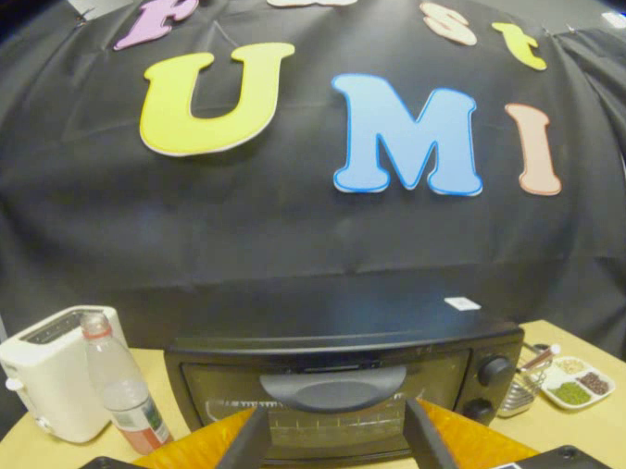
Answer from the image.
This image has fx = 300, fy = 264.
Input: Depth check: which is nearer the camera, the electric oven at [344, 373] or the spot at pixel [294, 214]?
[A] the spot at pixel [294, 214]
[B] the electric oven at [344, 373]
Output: B
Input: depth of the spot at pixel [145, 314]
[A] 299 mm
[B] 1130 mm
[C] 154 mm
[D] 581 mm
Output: D
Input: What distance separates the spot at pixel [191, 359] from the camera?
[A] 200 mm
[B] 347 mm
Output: A
